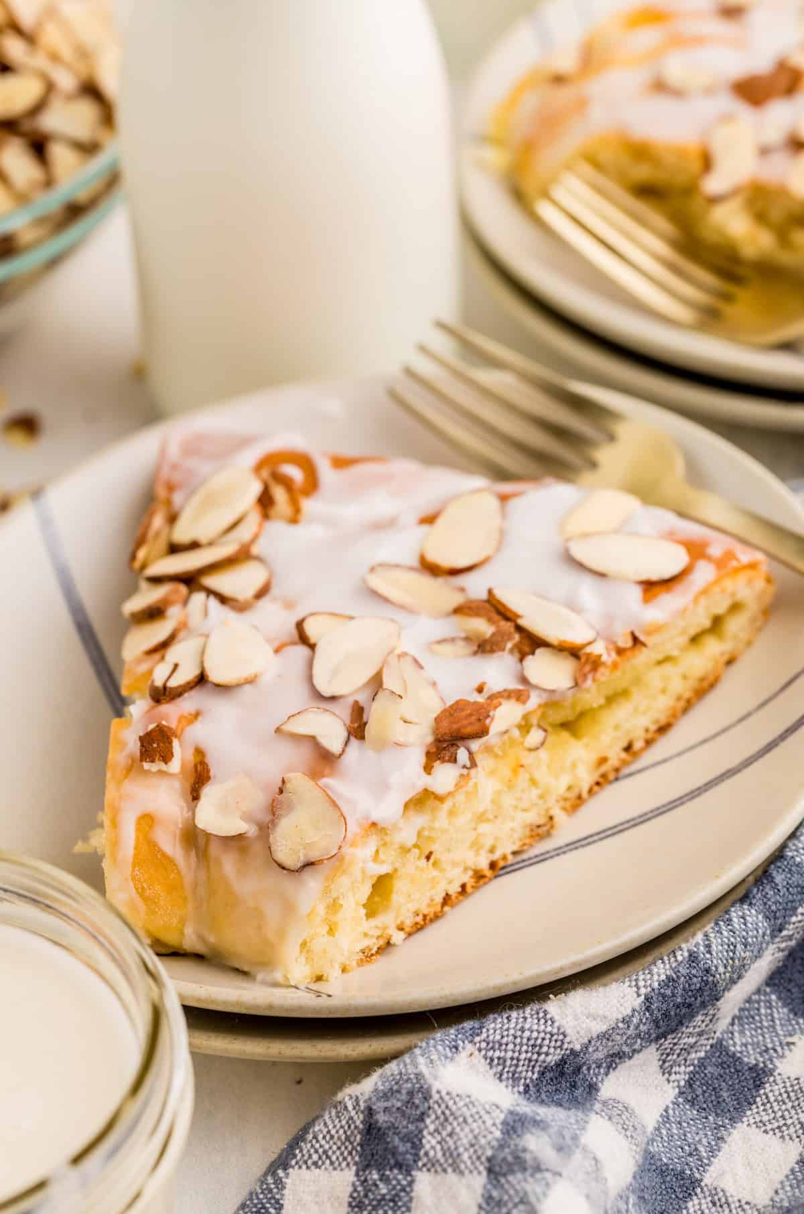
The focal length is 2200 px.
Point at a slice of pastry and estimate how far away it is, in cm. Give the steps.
Location: (382, 686)
Edge pixels: (104, 822), (721, 536)
Span in the image = √((721 - 104)² + (822 - 536)²) = 680 px
Physical span ≈ 11.0 cm
Depth = focal length × physical span / span in the image = 2200 × 11.0 / 680 = 35.6 cm
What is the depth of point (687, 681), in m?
0.376
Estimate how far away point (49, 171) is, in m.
0.457
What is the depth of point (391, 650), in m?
0.350
